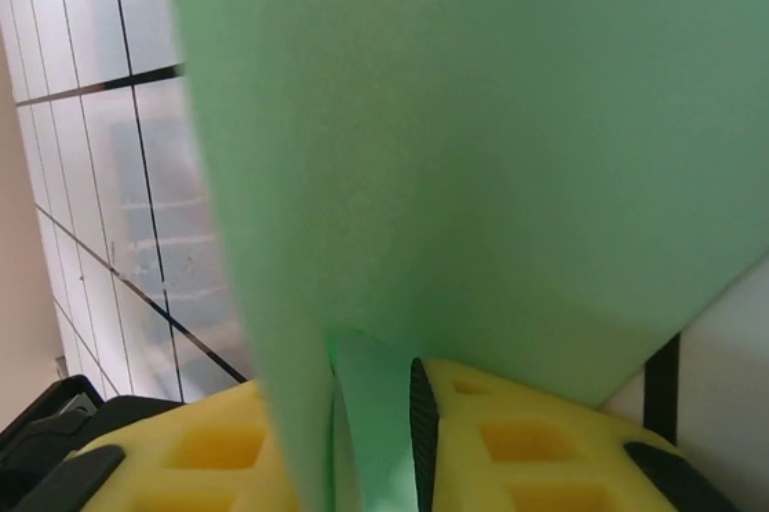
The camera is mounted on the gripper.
The green paper sheet @ (496, 80): lateral and vertical shift needed to align the TCP in m?
right 0.016m, then up 0.053m
